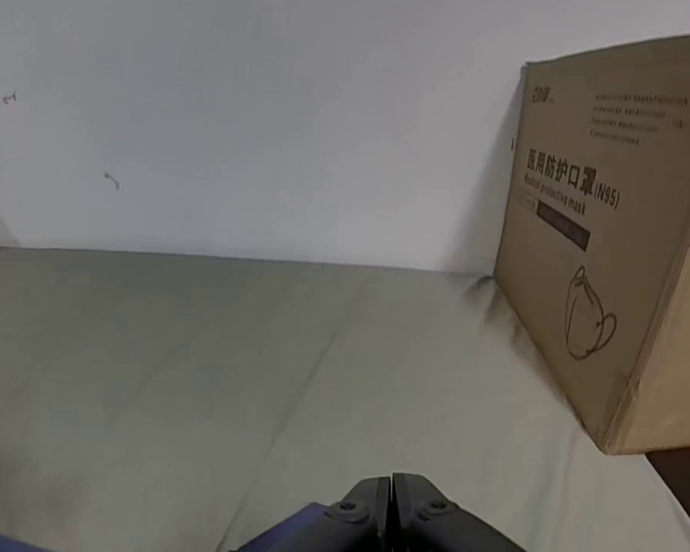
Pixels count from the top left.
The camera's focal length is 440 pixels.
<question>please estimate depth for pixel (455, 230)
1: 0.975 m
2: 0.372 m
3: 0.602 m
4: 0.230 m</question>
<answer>1</answer>
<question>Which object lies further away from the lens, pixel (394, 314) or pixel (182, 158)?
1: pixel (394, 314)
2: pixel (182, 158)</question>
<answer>2</answer>
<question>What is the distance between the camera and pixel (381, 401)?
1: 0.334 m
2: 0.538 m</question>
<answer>2</answer>
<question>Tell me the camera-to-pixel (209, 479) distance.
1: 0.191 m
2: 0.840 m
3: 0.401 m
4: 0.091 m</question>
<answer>3</answer>
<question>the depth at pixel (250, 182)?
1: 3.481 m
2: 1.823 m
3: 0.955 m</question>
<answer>3</answer>
